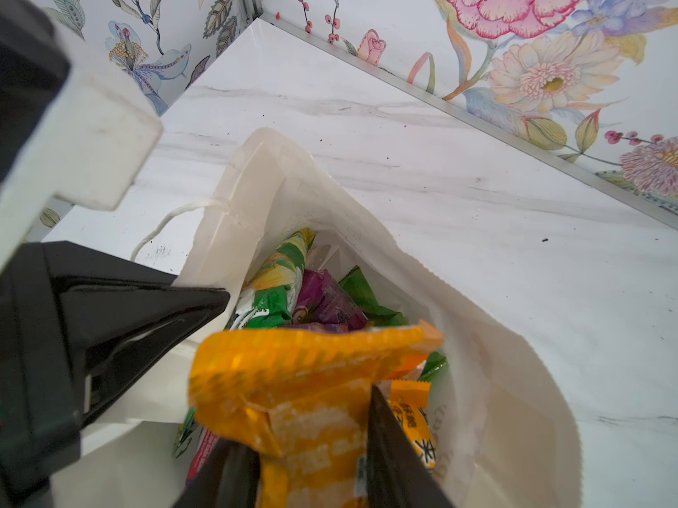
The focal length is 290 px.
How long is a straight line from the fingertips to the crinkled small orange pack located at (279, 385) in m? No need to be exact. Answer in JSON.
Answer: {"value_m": 0.03}
